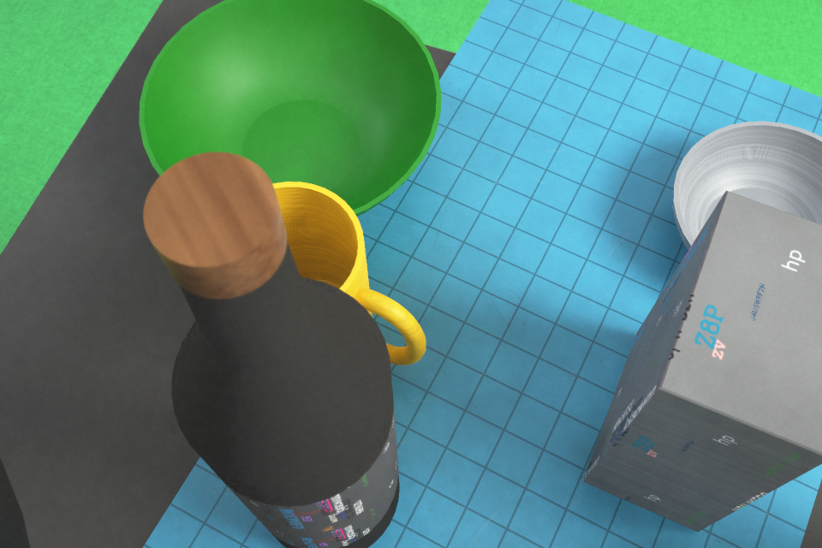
Tell me the distance between the point at (289,103) and the point at (372,97).
[1] 30 mm
[2] 57 mm
[2]
camera to the point at (379,320) distance pls
[1] 1626 mm
[2] 907 mm
[3] 506 mm
[4] 282 mm
[3]
At what distance from the camera does the bowl at (297,94) appear?
[1] 572 mm
[2] 1098 mm
[3] 298 mm
[1]
Which is more close to camera, the bottle at (274,362) or the box at (722,372)?
[1] the bottle
[2] the box
[1]
Work out whether the point at (372,97) or the point at (375,523) is the more distant one.
[1] the point at (372,97)
[2] the point at (375,523)
[1]
Depth-wise, the point at (433,403) or the point at (289,103): which comes first?
[1] the point at (289,103)
[2] the point at (433,403)
[2]
Give the depth of the point at (355,108) relative to the camera.
[1] 335 mm
[2] 198 mm
[3] 566 mm
[4] 117 mm
[3]
I need the actual distance from the bowl at (297,94) to the box at (722,372), not the on-screen one.
[1] 229 mm
[2] 354 mm
[2]
